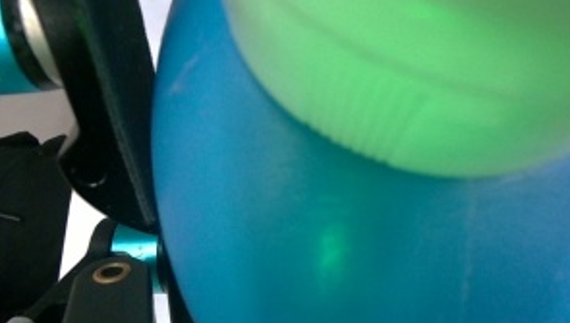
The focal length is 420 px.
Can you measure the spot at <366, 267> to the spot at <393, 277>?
About 0.004 meters.
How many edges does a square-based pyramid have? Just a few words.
Eight edges
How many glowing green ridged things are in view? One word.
One
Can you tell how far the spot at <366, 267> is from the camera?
About 0.057 meters.
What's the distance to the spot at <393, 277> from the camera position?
About 0.057 meters.
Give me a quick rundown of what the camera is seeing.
A large, smooth blue rounded surface fills most of the view, with a translucent bright green ridged piece over it at the top right. Black mechanical parts with shiny teal metal pieces run down the left side. Bits of a pale background show between them.
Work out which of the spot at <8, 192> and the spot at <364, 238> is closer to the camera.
The spot at <364, 238>.
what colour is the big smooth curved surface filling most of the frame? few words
Blue, with a greenish tint
